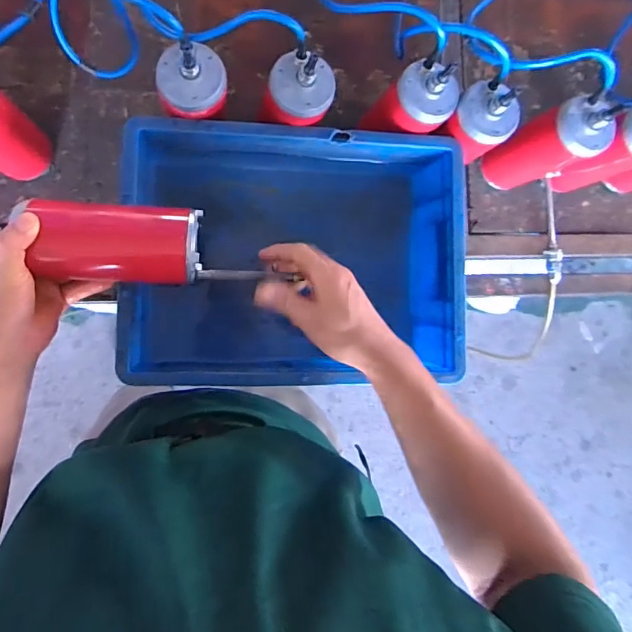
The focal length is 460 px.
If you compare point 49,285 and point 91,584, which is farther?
point 49,285

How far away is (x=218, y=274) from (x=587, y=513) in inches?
66.44

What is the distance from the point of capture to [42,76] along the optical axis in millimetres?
571

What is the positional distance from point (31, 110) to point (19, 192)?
11.2 cm

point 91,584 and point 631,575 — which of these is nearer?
point 91,584

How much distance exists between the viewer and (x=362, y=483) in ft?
1.645

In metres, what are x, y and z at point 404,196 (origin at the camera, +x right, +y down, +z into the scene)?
(0.118, -0.166, 0.616)

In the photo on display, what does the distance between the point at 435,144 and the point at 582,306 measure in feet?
4.221

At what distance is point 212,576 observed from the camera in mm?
265

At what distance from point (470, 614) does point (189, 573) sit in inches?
6.65

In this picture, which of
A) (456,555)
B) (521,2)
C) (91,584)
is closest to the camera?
(91,584)

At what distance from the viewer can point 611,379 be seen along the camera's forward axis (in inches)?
65.91

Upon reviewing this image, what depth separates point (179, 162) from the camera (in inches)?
21.31

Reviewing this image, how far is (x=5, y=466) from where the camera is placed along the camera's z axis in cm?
39.7

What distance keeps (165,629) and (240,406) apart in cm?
27.8

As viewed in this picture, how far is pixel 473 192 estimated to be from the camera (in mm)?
712

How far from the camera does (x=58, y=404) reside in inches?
52.37

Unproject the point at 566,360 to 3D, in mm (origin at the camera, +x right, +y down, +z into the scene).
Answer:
(823, 132, 1614)

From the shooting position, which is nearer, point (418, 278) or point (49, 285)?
point (49, 285)

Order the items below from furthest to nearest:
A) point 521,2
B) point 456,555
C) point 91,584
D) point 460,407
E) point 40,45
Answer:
point 460,407, point 521,2, point 40,45, point 456,555, point 91,584

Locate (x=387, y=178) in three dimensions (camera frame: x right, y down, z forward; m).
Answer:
(0.092, -0.183, 0.591)

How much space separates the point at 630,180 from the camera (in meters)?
0.745

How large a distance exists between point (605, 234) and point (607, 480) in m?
1.207
